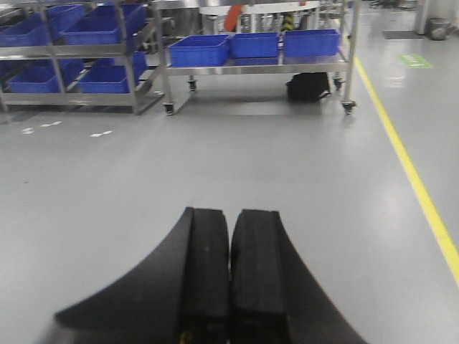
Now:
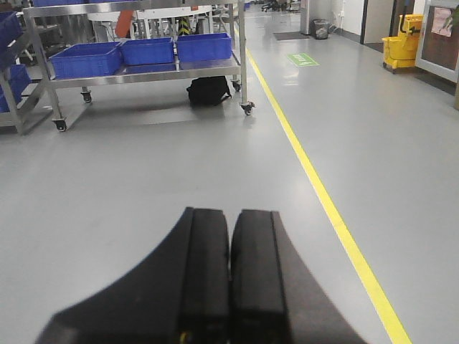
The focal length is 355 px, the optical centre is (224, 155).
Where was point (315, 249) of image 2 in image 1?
[401, 247]
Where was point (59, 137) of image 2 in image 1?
[167, 119]
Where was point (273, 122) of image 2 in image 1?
[372, 122]
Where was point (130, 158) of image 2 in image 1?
[227, 141]
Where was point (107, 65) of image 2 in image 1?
[216, 56]
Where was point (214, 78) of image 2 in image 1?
[315, 74]
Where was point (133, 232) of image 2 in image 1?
[224, 205]
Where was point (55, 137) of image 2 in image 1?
[164, 119]
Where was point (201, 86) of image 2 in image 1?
[302, 81]
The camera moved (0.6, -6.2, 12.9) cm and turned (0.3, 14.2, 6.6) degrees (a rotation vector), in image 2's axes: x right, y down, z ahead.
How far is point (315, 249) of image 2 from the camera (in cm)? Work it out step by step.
Match in image 1: (401, 247)
Lens distortion: small
Corrected for the turn = (401, 247) rotated by (-0.3, -14.2, -6.6) degrees = (310, 227)
Disparity in y = 227 - 249 = -22 px
Pixels from centre = 227 - 155 = 72 px
Depth = (focal length * move down - pixels from centre * move ahead) / disparity = (355 * (-6.2) - 72 * 12.9) / (-22) = (-2201 - 928.8) / (-22) = -3129.8 / (-22) = 142.3 cm
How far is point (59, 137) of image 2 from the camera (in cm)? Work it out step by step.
Match in image 1: (167, 119)
Lens distortion: small
Corrected for the turn = (167, 119) rotated by (-0.3, -14.2, -6.6) degrees = (67, 131)
Disparity in x = 67 - 59 = 8 px, too small to triangulate
Depth ≈ 256.8 cm
